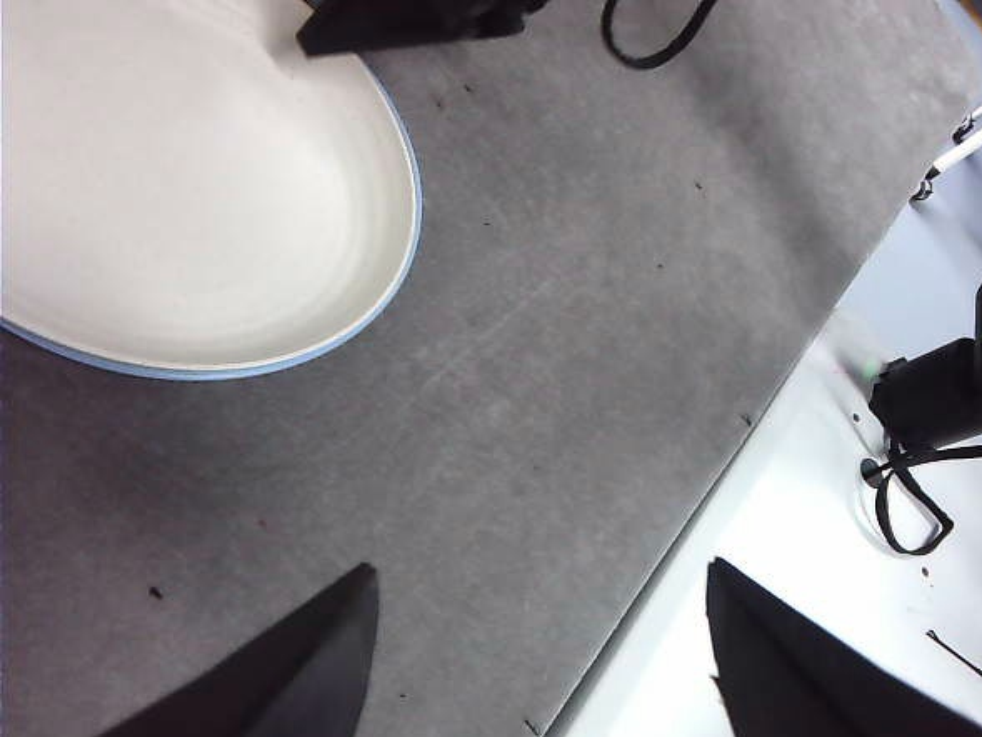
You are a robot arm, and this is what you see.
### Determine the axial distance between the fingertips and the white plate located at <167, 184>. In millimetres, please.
Something like 215 millimetres.

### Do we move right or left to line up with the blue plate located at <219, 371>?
Left, I think.

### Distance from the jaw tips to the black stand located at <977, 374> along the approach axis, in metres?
Around 0.344 metres to go.

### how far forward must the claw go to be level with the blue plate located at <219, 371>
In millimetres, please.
I'd say 144 millimetres.

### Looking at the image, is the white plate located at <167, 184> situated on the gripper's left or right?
Going by the photo, left.

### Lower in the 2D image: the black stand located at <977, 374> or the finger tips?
The finger tips are lower in the 2D image.

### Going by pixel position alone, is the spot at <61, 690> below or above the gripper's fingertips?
The spot at <61, 690> appears below the gripper's fingertips in the camera image.

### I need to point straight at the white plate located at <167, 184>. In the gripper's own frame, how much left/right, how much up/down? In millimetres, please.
To line the gripper up with the white plate located at <167, 184> in its own frame, it should move 155 millimetres left and 45 millimetres up.

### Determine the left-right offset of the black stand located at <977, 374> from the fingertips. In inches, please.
10.5 inches right to line up with the black stand located at <977, 374>.

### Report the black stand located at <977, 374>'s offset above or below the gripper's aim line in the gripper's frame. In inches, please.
In the gripper frame, the vertical correction needed to align with the black stand located at <977, 374> is 3.1 inches down.

